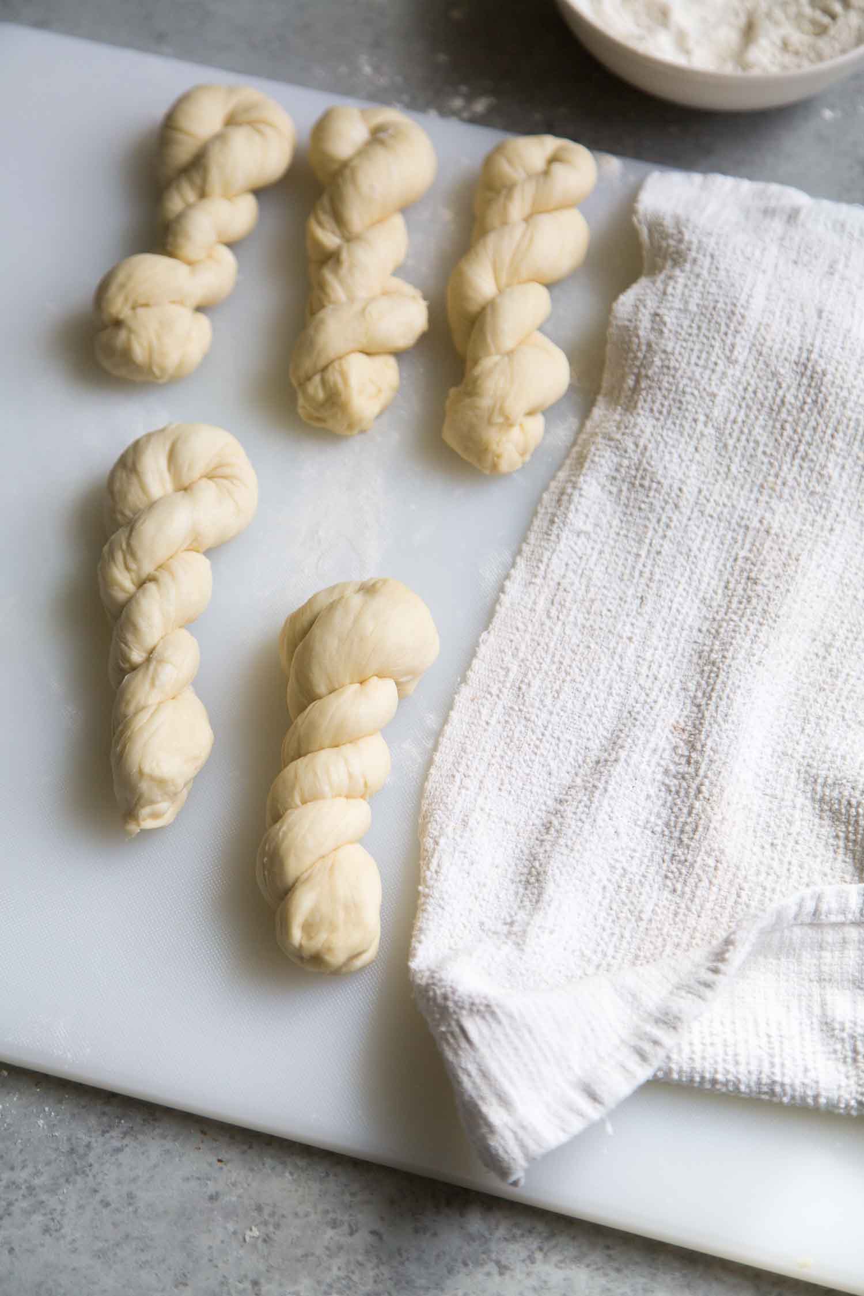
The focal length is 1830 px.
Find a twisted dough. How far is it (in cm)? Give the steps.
Position in the image: (160, 602)
Edges: (133, 835), (184, 423)
Size in pixels = sqrt((184 - 133)**2 + (835 - 423)**2) = 415 px
Actual size ~ 13.5 cm
Distance from the camera = focal length * actual size / size in pixels = 1830 * 13.5 / 415 = 59.5 cm
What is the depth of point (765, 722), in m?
0.58
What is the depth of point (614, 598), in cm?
60.7
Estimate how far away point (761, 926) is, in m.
0.55
